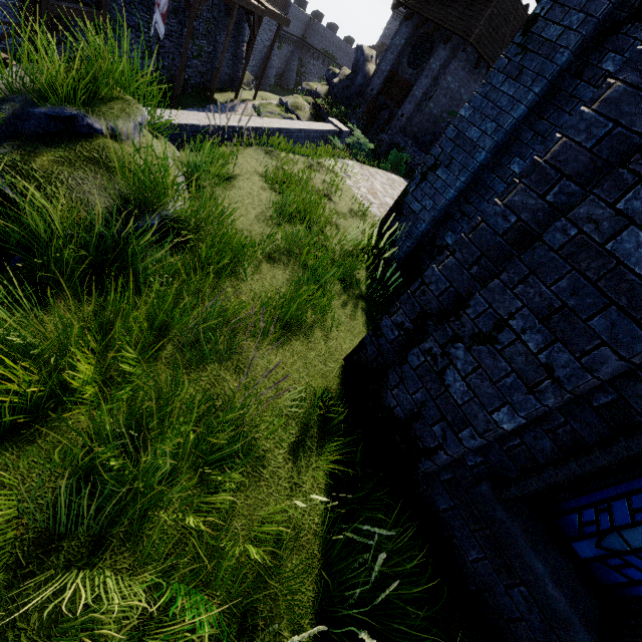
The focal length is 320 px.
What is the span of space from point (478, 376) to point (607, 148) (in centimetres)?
179

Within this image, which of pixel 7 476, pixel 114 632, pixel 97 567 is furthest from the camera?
pixel 7 476

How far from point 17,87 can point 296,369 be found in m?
4.15

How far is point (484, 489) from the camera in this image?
270 centimetres

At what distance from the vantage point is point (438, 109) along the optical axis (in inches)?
792

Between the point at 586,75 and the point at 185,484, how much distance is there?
7.03 m

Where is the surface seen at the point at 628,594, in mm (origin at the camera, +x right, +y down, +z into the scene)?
(2133, 1896, 2227)

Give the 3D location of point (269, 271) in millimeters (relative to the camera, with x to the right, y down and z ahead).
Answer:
(-762, -732, 4734)

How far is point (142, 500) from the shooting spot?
2.07 m

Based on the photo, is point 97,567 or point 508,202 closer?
point 97,567

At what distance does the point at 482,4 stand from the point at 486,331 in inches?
947

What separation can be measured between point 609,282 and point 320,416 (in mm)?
2631

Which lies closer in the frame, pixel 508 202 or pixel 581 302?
pixel 581 302

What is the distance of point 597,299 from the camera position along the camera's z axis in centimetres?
206

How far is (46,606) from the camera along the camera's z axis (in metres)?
1.75

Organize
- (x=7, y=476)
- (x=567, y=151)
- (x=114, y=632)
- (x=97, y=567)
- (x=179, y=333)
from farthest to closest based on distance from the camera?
1. (x=179, y=333)
2. (x=567, y=151)
3. (x=7, y=476)
4. (x=97, y=567)
5. (x=114, y=632)

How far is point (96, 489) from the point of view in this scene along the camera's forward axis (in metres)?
2.14

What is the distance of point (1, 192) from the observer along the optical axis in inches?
122

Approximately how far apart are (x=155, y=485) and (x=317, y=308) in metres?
2.75

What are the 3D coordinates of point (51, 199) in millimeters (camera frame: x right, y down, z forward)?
(-2591, -1172, 3088)

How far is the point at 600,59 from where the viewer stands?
4426mm

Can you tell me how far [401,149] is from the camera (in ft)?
66.8
